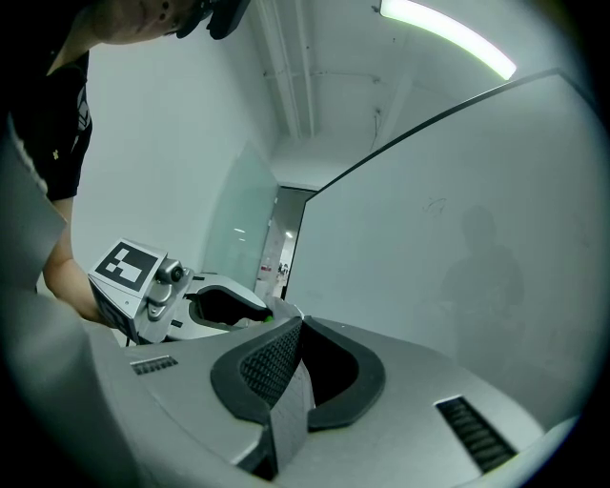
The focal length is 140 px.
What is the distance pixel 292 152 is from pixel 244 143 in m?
0.950

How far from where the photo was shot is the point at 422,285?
0.220 m

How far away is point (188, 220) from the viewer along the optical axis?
921mm

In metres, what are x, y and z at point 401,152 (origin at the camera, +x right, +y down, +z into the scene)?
(0.272, -0.258, 0.323)

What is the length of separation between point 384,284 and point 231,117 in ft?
5.882

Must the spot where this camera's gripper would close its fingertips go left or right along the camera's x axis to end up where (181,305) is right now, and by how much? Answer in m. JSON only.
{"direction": "left", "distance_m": 0.126}

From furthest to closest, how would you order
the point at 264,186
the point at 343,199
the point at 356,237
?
the point at 264,186 > the point at 343,199 > the point at 356,237

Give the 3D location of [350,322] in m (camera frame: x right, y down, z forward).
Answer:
(0.119, 0.212, 0.346)

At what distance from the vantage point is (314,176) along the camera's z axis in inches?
78.81

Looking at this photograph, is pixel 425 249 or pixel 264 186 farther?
pixel 264 186

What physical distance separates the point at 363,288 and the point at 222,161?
1506mm

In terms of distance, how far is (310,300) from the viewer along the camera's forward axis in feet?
1.831

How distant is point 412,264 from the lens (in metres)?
0.251

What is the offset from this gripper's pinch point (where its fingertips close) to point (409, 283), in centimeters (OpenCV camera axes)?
(21.3, 2.8, 13.8)

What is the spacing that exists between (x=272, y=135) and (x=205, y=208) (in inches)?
65.20

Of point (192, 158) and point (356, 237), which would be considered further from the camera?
point (192, 158)

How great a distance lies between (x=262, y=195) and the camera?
174.5 cm

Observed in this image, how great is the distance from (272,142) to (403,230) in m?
2.399

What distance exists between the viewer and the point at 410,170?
0.293 metres

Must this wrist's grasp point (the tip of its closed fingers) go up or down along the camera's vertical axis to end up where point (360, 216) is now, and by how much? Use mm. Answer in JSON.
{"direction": "up", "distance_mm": 135}

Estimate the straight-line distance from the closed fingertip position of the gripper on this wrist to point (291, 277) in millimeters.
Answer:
721

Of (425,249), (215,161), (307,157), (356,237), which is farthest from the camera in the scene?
(307,157)

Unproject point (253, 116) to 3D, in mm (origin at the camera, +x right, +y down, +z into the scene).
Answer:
(-644, -1547, 1368)

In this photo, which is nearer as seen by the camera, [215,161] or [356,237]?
[356,237]

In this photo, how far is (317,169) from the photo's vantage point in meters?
2.022

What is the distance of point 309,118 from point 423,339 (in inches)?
105.97

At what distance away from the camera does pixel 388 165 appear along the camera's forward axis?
36.3cm
